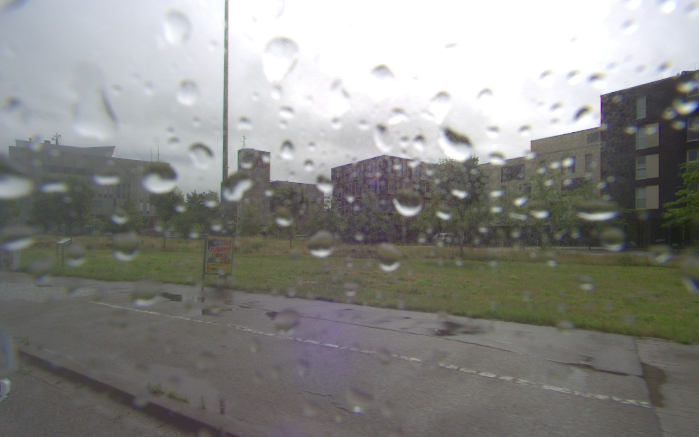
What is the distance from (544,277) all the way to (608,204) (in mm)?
31988

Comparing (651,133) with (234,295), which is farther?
(651,133)

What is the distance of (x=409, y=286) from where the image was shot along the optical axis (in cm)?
1013

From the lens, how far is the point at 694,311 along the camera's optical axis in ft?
23.4

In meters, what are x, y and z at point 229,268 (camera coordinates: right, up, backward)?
(-2.95, -1.18, -9.49)

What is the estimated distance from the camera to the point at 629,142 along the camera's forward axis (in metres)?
40.3

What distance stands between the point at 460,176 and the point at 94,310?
17517mm

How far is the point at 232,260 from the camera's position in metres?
9.52

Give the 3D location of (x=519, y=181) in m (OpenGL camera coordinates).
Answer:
(26.65, 5.45, -60.44)

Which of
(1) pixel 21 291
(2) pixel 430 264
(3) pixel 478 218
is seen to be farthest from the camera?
(3) pixel 478 218

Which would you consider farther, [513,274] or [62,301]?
[513,274]

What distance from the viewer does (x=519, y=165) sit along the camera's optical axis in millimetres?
60653

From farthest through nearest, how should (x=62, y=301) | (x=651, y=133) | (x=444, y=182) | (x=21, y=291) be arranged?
(x=651, y=133)
(x=444, y=182)
(x=21, y=291)
(x=62, y=301)

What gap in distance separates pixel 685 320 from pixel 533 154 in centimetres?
6193

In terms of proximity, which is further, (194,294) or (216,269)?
(216,269)

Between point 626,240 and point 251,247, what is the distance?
38.1 m

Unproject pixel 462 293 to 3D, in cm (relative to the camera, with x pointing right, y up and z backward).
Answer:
(260, -166, -885)

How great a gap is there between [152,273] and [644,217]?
45.0 m

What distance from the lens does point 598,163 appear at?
5149 cm

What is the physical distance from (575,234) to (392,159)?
3289cm

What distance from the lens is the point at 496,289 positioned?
9651 millimetres

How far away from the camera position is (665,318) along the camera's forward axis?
6.27m

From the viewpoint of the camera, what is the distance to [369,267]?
16099 mm
